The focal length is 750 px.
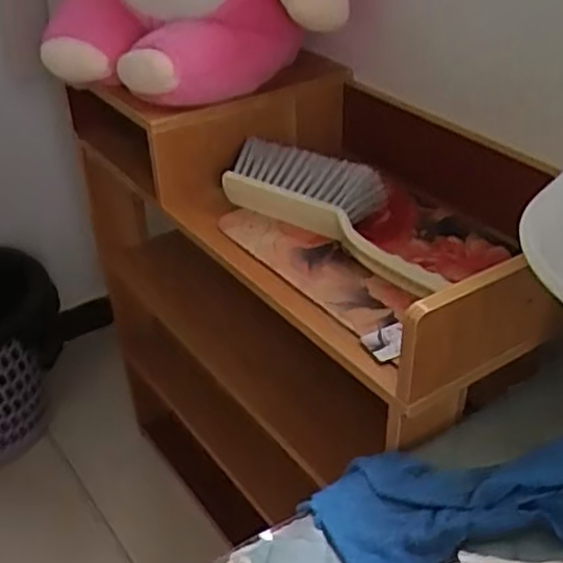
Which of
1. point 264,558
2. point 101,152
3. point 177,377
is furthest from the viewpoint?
point 177,377

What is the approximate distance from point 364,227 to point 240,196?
0.125 metres

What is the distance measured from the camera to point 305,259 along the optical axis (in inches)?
26.74

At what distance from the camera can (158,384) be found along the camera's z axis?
1.137 meters

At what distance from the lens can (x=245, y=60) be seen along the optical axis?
760 mm

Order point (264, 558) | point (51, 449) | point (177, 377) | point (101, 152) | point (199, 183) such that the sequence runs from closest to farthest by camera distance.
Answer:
point (264, 558) < point (199, 183) < point (101, 152) < point (177, 377) < point (51, 449)

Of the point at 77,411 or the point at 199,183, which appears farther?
the point at 77,411

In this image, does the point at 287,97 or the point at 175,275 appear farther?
the point at 175,275

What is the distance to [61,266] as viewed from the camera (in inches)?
53.40

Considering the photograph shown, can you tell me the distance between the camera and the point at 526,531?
1.506 feet

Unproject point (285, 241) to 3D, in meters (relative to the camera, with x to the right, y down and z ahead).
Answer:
(0.004, -0.037, 0.703)

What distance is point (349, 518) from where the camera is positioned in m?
0.486

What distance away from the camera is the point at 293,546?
1.531 ft

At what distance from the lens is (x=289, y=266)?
65.7 cm

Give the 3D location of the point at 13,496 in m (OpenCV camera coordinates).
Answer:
(-0.421, 0.339, 1.177)

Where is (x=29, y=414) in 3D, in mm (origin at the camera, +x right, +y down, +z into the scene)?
(-392, 208, 1173)

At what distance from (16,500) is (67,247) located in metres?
0.436

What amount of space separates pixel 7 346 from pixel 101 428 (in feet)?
1.192

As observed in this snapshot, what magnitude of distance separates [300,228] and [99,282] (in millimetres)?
734

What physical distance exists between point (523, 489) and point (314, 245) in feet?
0.991

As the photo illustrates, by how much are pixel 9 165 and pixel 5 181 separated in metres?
0.035

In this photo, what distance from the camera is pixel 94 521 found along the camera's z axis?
1.136m

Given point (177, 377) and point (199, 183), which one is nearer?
point (199, 183)
